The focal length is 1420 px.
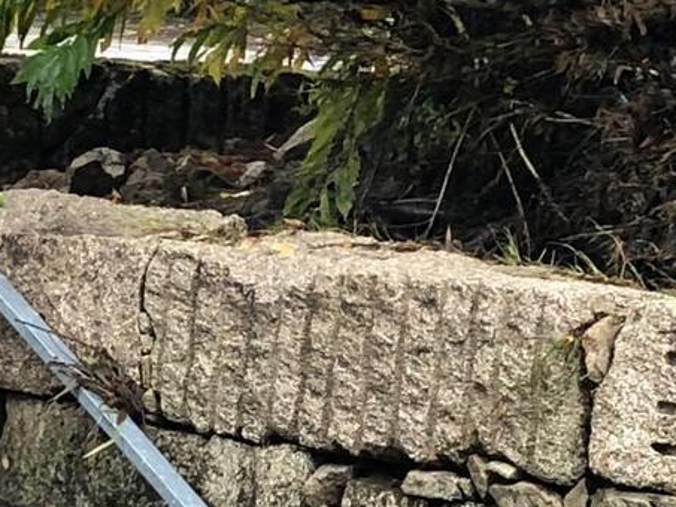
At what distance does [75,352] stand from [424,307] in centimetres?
133

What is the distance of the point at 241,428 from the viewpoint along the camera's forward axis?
4528 mm

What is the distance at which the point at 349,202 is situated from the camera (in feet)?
18.1

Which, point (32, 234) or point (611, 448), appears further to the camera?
point (32, 234)

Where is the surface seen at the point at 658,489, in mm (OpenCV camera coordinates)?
(852, 628, 3758)

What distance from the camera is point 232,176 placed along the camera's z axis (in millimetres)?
7063

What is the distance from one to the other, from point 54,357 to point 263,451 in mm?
778

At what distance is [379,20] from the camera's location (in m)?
5.96

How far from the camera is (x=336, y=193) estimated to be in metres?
5.70

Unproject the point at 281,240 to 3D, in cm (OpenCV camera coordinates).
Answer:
(-20, -4, 490)

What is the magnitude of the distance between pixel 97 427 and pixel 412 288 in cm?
130

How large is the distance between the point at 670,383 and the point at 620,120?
1.67m

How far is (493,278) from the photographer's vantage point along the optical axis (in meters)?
4.15

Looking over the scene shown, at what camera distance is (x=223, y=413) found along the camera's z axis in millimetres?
4556

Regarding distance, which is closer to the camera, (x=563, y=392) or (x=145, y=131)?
(x=563, y=392)

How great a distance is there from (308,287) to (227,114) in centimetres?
368

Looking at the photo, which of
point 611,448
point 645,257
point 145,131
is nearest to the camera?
point 611,448

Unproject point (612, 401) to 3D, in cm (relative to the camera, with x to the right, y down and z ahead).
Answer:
(74, 40, 383)

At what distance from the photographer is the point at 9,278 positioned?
501cm

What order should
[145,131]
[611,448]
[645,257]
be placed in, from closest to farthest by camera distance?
[611,448]
[645,257]
[145,131]

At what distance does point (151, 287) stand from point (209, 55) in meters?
1.67

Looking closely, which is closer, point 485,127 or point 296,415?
point 296,415

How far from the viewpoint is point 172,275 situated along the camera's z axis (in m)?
4.64
